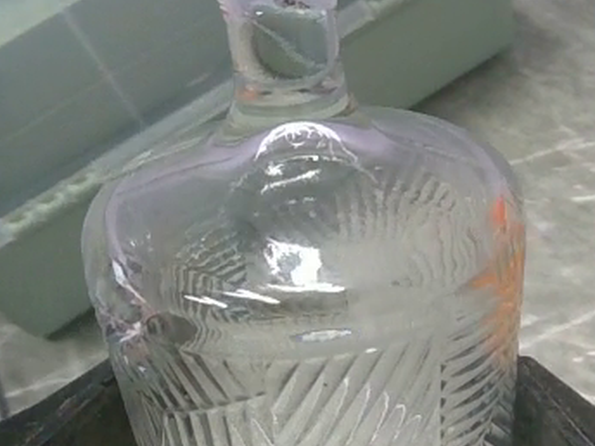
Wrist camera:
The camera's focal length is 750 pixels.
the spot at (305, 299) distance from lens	9.5 cm
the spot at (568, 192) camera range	45.1 cm
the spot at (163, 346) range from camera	10.4 cm
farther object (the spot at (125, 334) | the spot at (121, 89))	the spot at (121, 89)
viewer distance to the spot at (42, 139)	42.3 cm
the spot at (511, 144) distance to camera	49.1 cm
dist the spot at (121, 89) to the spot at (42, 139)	5.1 cm
